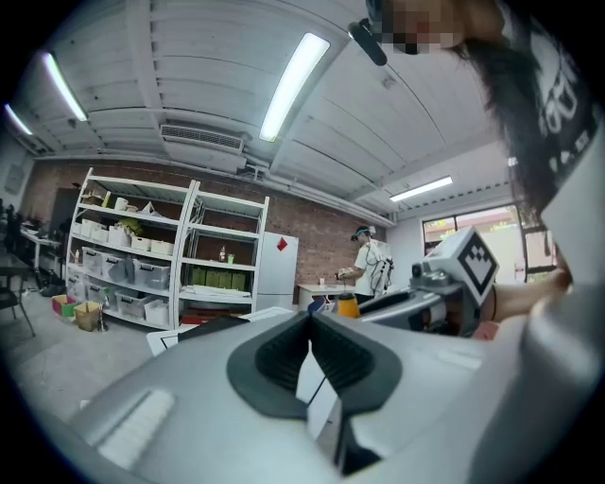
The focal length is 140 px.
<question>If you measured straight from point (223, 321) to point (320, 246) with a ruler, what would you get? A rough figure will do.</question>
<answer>2.7 m.</answer>
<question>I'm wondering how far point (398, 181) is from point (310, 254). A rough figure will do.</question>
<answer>2.2 m.</answer>
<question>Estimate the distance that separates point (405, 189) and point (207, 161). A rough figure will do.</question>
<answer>4.0 m.</answer>
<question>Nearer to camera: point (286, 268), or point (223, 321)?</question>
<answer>Point (223, 321).</answer>
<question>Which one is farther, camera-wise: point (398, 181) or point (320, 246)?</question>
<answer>Point (320, 246).</answer>
